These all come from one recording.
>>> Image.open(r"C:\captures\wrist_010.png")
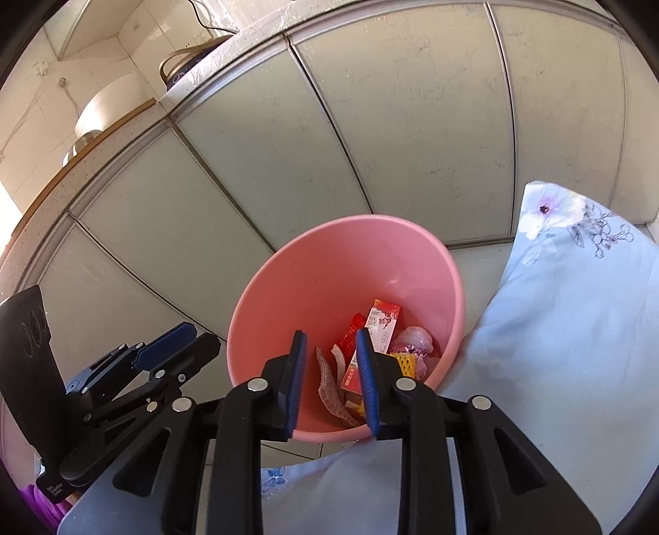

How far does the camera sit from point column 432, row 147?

48 cm

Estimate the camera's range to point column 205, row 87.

42 cm

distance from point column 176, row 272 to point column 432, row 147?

65 cm

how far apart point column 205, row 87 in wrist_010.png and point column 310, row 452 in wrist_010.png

95 cm

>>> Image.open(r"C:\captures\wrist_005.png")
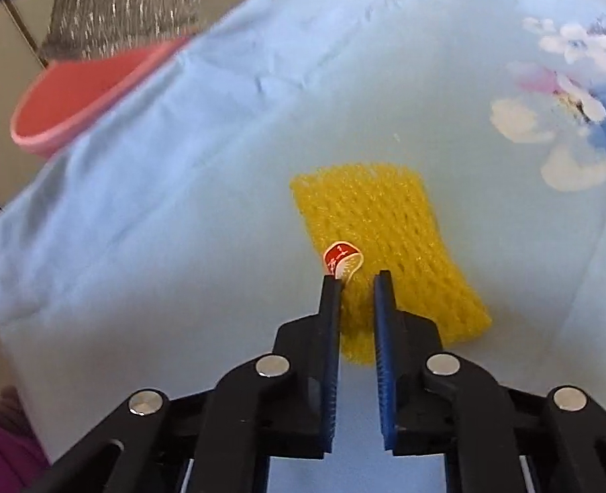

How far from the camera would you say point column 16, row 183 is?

71 cm

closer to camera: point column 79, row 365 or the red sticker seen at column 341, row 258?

the red sticker seen at column 341, row 258

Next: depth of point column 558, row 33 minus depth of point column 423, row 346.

12 cm

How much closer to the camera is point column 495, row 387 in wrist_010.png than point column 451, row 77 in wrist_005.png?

9 cm

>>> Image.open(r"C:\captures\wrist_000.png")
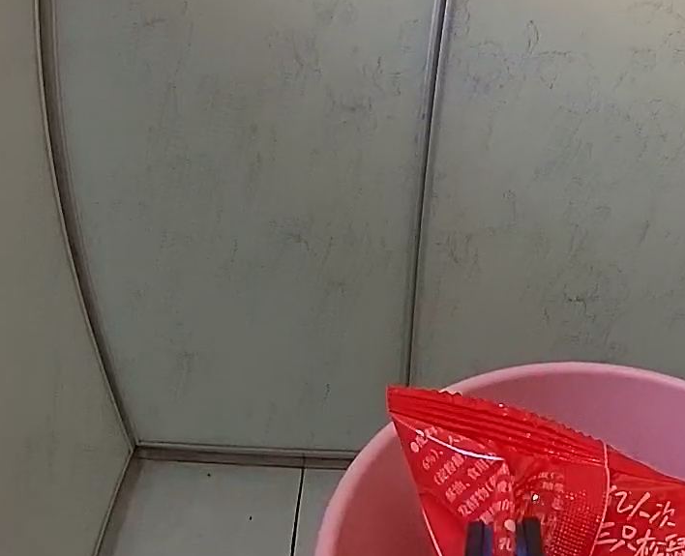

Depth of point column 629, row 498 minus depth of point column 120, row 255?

-51 cm

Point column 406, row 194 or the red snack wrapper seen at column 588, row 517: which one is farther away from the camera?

point column 406, row 194

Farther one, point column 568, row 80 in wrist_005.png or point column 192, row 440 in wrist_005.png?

point column 568, row 80 in wrist_005.png

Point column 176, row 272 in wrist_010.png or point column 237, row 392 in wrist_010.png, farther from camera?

point column 176, row 272 in wrist_010.png

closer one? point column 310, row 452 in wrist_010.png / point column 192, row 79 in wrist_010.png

point column 192, row 79 in wrist_010.png

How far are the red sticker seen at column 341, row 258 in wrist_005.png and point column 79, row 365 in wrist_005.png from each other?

15 cm

